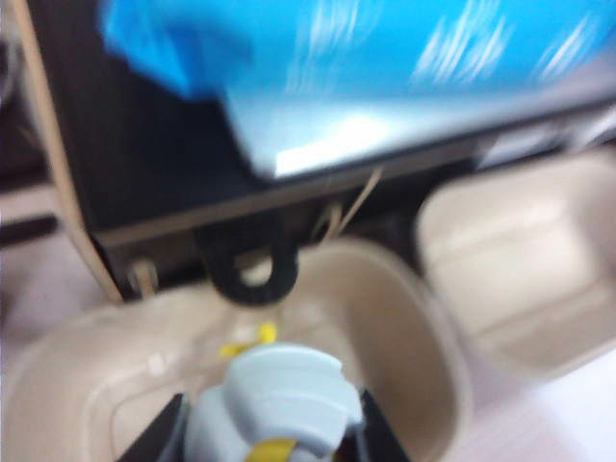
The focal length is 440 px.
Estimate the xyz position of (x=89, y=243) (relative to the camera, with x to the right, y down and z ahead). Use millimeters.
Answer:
(-68, 4, 131)

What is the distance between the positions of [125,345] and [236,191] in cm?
9.7

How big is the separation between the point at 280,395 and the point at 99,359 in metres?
0.13

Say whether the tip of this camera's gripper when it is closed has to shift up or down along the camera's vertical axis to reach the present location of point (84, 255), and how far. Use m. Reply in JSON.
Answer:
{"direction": "up", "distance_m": 0.031}

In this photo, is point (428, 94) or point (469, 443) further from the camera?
point (469, 443)

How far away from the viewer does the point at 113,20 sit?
0.401ft

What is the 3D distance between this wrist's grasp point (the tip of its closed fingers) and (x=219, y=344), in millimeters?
132

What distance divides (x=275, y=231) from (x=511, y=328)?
0.577 feet

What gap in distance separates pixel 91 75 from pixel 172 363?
5.27 inches

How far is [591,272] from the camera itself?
30.2 centimetres

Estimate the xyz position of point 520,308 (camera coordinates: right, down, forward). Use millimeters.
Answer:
(129, 48, 277)

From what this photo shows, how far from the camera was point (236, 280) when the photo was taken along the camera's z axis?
164 millimetres

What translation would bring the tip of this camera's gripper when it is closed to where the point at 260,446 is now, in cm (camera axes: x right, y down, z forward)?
(-0.1, 0.3, -1.2)

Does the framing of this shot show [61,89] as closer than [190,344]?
Yes

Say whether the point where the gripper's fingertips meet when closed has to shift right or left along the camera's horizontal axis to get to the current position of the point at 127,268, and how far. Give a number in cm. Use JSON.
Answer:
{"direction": "left", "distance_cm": 5.7}

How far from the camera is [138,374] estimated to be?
0.21 m

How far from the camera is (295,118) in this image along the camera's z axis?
14.8cm

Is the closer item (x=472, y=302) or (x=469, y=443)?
(x=469, y=443)

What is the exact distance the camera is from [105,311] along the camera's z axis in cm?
17.3

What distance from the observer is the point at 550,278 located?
0.958 ft

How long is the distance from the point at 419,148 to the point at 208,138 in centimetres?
7.7

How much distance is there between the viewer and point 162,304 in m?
0.18

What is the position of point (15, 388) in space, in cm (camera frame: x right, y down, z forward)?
(-10.7, 5.6, 15.6)

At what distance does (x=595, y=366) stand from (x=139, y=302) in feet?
0.88

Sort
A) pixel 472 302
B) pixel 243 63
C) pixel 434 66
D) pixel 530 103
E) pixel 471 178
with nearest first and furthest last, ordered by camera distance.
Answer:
1. pixel 243 63
2. pixel 434 66
3. pixel 530 103
4. pixel 471 178
5. pixel 472 302

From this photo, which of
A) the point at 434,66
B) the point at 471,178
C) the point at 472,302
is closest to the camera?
the point at 434,66

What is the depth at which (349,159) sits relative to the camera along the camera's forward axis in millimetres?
154
